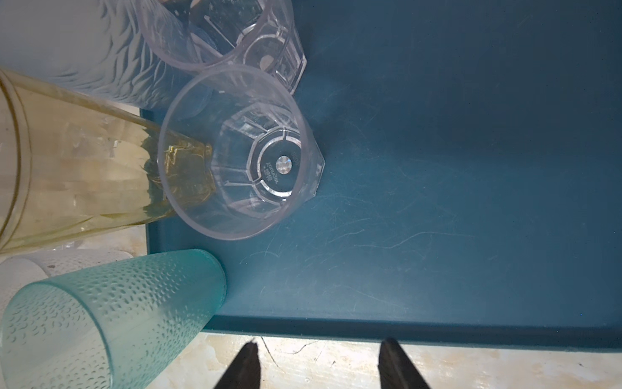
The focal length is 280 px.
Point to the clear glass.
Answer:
[237, 153]

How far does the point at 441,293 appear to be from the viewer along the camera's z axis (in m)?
0.208

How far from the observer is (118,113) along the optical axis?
178 millimetres

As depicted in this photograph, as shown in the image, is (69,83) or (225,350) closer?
(69,83)

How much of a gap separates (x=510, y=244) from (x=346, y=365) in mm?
152

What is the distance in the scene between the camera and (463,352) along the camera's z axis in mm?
207

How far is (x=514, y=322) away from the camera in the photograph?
7.71 inches

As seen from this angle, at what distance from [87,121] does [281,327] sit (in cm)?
18.8

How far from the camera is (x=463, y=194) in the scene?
20.4 cm

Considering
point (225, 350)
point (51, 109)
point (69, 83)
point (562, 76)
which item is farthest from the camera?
point (225, 350)

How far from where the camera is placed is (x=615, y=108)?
181mm

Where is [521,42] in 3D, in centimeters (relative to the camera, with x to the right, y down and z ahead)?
(14.9, -10.0, 19.6)

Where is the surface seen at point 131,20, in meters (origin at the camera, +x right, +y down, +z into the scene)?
(-0.105, -0.095, 0.172)

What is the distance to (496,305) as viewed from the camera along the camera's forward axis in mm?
199

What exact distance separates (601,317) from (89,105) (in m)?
0.339

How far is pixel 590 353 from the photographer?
0.612 ft

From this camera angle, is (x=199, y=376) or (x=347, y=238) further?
(x=199, y=376)

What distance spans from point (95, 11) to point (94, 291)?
0.446ft
